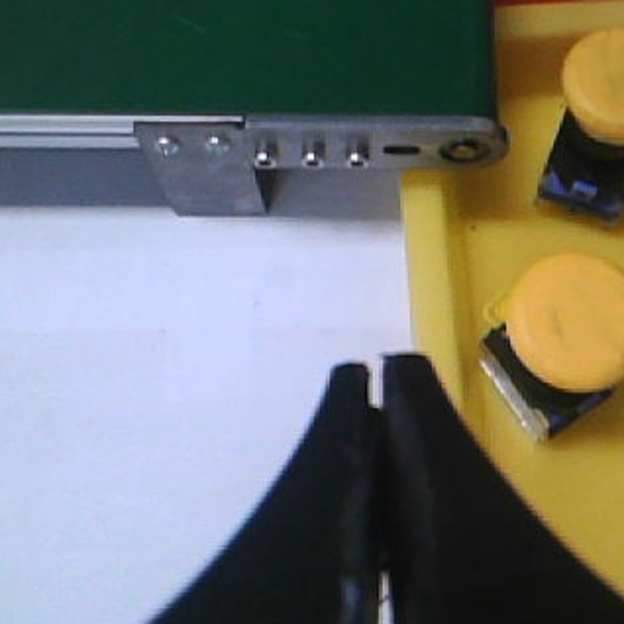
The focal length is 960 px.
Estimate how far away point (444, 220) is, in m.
0.320
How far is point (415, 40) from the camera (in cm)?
30.3
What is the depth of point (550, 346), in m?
0.255
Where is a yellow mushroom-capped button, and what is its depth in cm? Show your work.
Pixel: (577, 320)
Edge pixels: (576, 254), (576, 391)
Size in pixels = 391 - 254 = 137 px
Actual size: about 3.7 cm
Depth = focal length * actual size / size in pixels = 960 * 3.7 / 137 = 25.9 cm
